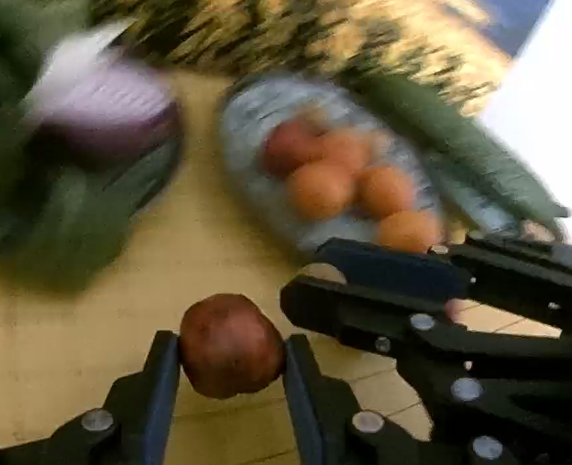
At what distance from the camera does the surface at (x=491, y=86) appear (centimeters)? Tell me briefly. The camera sees the surface at (x=491, y=86) at a depth of 39.1 cm.
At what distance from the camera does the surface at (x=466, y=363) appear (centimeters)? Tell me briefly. The camera sees the surface at (x=466, y=363) at a depth of 9.7 cm.
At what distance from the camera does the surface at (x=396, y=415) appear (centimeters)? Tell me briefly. The camera sees the surface at (x=396, y=415) at a depth of 18.1 cm.
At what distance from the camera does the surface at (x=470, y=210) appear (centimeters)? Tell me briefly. The camera sees the surface at (x=470, y=210) at a depth of 33.5 cm.
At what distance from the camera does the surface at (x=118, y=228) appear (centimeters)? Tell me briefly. The camera sees the surface at (x=118, y=228) at a depth of 14.3 cm.
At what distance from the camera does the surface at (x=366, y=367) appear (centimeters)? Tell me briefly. The camera sees the surface at (x=366, y=367) at a depth of 19.0 cm.
